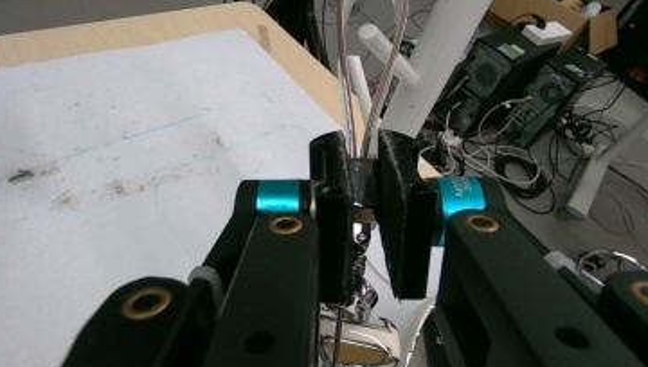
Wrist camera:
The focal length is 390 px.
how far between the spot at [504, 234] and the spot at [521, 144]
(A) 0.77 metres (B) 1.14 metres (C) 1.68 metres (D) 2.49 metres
(C)
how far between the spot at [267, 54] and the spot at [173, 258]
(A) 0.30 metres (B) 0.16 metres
(A)
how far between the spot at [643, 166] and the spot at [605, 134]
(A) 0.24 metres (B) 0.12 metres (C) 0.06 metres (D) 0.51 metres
(A)
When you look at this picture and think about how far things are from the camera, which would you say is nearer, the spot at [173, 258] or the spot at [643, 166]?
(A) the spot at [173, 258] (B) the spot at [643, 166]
(A)
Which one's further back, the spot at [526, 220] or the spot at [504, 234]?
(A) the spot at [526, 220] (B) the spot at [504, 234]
(A)
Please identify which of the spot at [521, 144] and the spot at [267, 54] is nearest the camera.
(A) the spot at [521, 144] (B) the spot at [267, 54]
(B)
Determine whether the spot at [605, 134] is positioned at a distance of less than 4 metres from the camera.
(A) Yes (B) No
(A)
